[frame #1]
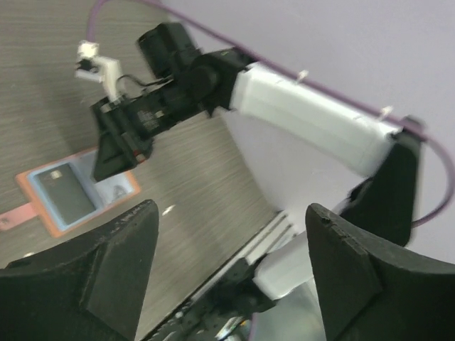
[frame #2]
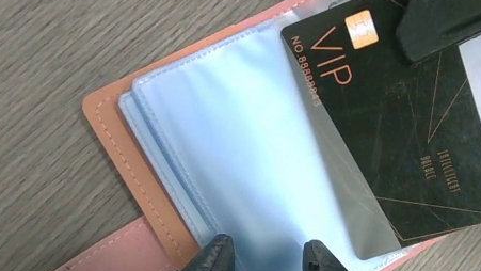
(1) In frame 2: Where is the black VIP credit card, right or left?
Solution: right
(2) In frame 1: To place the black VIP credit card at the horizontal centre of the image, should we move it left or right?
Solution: right
